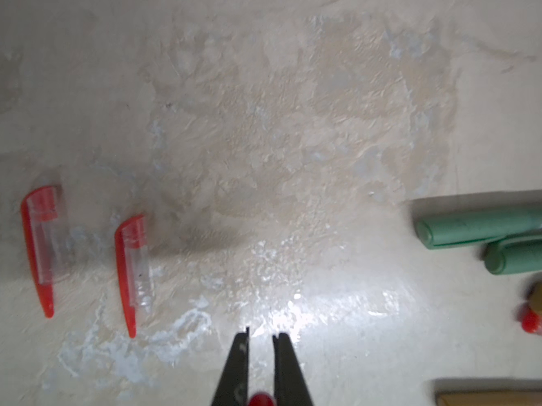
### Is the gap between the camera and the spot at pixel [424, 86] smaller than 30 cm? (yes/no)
yes

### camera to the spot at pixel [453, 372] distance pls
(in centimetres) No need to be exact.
17 cm

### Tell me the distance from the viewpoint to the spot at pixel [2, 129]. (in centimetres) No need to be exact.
10 cm

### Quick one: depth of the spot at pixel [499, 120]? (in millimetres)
141 mm

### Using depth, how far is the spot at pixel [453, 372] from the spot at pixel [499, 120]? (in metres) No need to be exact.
0.13 m

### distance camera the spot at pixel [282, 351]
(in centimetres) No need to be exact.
8 cm

